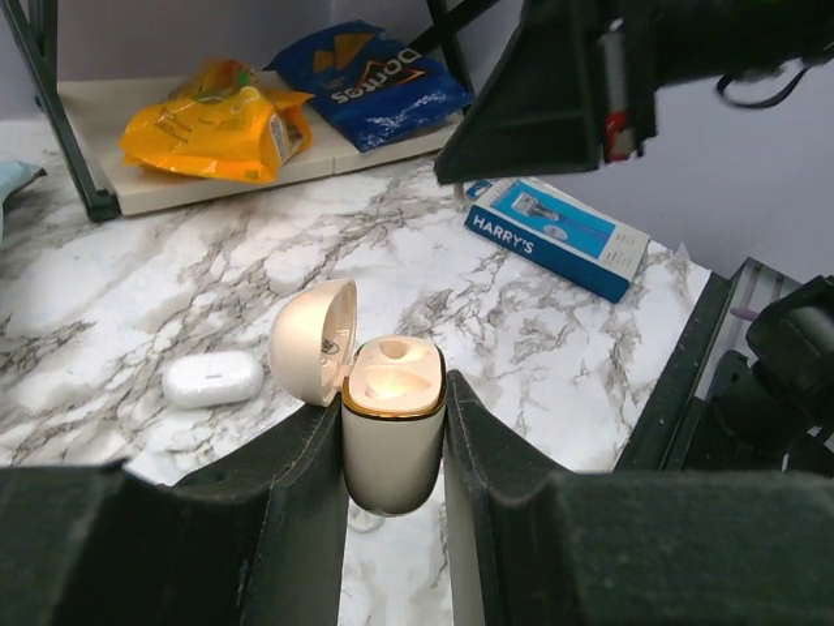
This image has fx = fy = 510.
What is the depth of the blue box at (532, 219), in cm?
58.7
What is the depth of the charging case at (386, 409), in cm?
11.1
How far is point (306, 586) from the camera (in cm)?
8.0
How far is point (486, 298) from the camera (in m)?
0.510
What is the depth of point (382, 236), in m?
0.546
